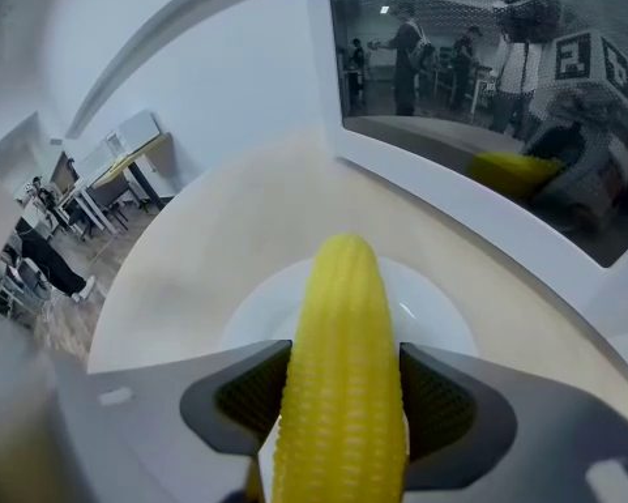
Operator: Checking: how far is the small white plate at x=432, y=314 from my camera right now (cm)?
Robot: Around 10.6 centimetres.
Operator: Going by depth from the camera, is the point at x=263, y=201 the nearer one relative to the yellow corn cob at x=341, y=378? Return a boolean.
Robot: False
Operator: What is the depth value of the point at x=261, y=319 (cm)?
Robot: Around 13.0 centimetres.
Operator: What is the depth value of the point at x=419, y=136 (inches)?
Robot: Around 5.2 inches.
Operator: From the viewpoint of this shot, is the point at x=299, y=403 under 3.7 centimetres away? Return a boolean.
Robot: False
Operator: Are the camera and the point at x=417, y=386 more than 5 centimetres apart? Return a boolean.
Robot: True
